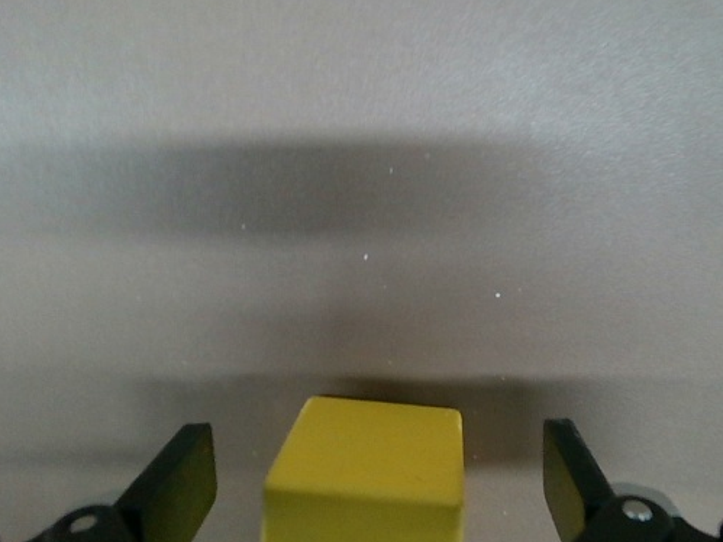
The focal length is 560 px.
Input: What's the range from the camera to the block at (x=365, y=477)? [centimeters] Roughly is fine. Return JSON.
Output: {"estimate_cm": 14}
